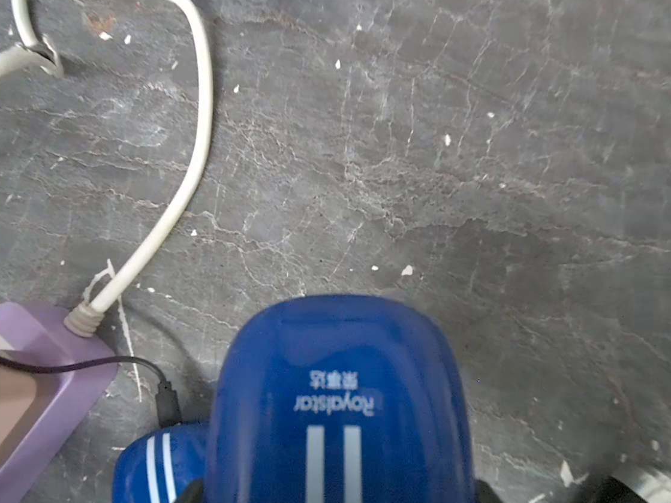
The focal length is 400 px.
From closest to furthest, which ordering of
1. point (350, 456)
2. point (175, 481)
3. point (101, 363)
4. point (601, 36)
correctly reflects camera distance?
1. point (350, 456)
2. point (175, 481)
3. point (101, 363)
4. point (601, 36)

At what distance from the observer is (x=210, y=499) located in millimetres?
75

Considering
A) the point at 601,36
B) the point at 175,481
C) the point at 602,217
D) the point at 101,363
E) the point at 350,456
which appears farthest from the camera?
the point at 601,36

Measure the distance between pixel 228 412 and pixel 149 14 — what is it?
0.24 metres

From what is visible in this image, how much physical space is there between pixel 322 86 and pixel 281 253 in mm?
89

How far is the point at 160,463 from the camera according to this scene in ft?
0.52

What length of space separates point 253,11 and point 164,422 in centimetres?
21.0

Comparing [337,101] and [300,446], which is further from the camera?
[337,101]

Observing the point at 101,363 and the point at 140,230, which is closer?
the point at 101,363

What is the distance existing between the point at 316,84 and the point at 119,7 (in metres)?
0.13

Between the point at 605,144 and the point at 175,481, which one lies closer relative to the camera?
the point at 175,481

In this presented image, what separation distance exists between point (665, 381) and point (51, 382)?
269 mm

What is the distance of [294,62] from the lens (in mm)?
228

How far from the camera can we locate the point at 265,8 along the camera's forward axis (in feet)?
0.77

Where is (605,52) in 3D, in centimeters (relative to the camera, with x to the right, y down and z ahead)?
(14.6, -10.0, 21.8)

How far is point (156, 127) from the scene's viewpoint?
22.5 cm

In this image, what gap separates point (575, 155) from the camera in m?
0.21

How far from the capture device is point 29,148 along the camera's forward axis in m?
0.23

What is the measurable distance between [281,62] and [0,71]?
126mm

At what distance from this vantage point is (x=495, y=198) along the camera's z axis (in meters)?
0.20

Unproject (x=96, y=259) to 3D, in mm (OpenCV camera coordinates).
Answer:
(-123, 4, 211)

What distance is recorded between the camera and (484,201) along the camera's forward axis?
0.20m

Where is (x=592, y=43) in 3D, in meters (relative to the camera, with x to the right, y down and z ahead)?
(0.140, -0.105, 0.219)
